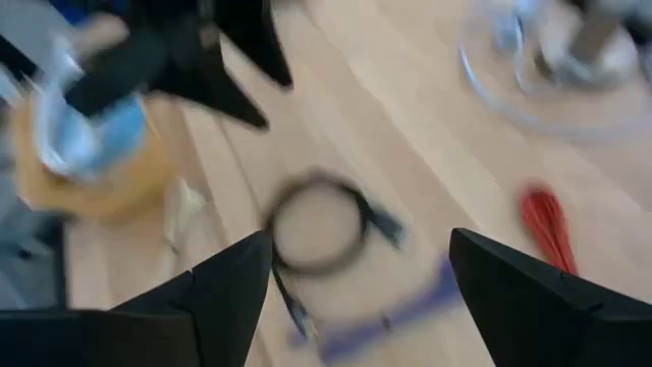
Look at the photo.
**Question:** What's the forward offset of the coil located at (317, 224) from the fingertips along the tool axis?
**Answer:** To be level with the coil located at (317, 224), the gripper must still advance 22.4 centimeters.

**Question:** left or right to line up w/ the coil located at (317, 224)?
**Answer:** The side of the gripper that the coil located at (317, 224) is on is the left.

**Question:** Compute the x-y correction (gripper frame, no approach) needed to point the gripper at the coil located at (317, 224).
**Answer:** The alignment correction needed for the coil located at (317, 224) in the gripper frame is 2.2 centimeters to the left and 10.9 centimeters down.

